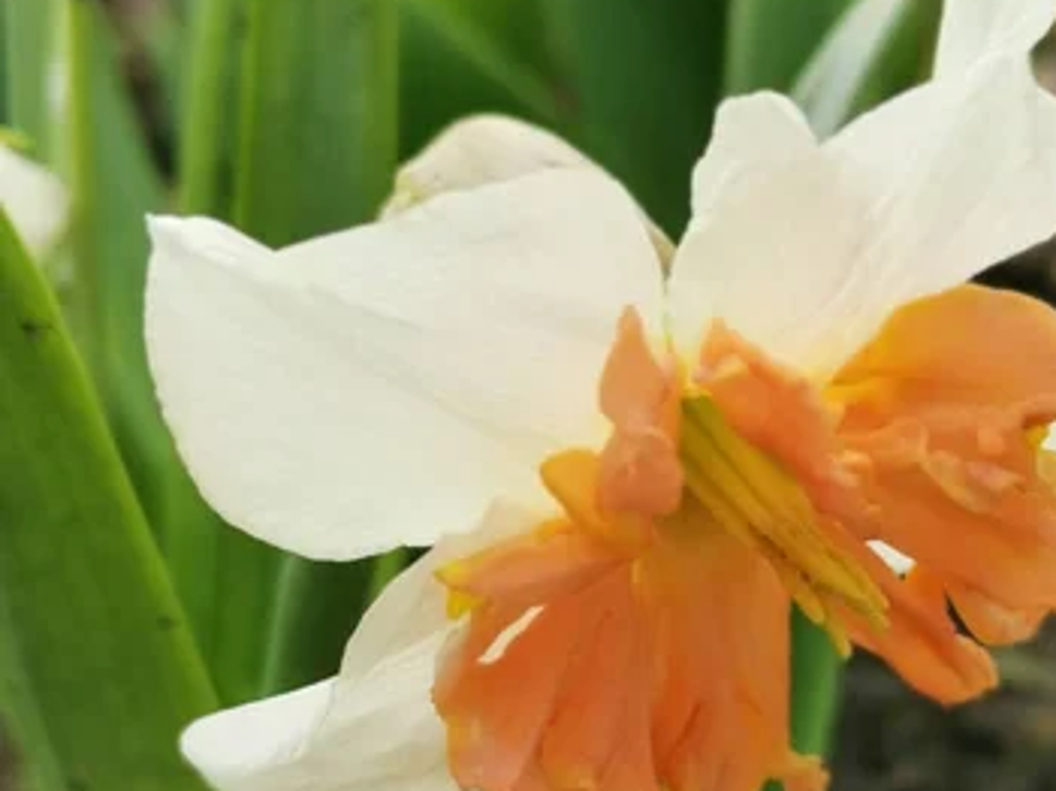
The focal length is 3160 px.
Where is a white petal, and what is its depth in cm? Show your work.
Position in the image: (396, 357)
Edge pixels: (173, 430), (656, 273)
Span in pixels = sqrt((656 - 173)^2 + (430 - 273)^2) = 508 px
Real span ≈ 3.9 cm
Depth = focal length * real span / span in pixels = 3160 * 3.9 / 508 = 24.3 cm
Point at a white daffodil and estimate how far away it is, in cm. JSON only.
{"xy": [656, 442], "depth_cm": 23.4}
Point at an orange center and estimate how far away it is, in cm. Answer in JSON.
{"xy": [761, 535], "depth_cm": 24.7}
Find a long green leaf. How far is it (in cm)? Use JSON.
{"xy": [773, 55], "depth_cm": 33.9}
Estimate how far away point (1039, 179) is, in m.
0.25
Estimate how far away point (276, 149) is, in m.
0.29
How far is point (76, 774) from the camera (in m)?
0.29
